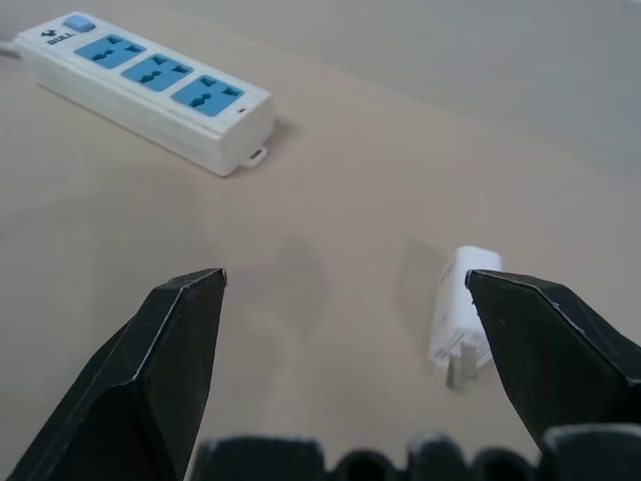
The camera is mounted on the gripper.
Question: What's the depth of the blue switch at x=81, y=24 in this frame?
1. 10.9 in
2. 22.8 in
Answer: 1

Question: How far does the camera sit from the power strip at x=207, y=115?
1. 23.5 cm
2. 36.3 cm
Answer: 1

